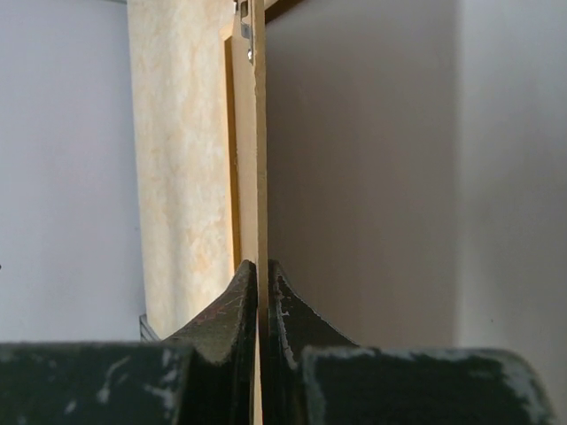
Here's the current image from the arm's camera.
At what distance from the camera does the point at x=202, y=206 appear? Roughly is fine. 511 mm
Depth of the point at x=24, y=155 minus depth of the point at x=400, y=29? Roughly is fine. 529 mm
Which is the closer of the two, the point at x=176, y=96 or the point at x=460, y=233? The point at x=460, y=233
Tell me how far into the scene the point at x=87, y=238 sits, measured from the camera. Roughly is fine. 826 mm
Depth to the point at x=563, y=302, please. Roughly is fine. 165 mm
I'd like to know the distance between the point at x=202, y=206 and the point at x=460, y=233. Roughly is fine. 369 mm
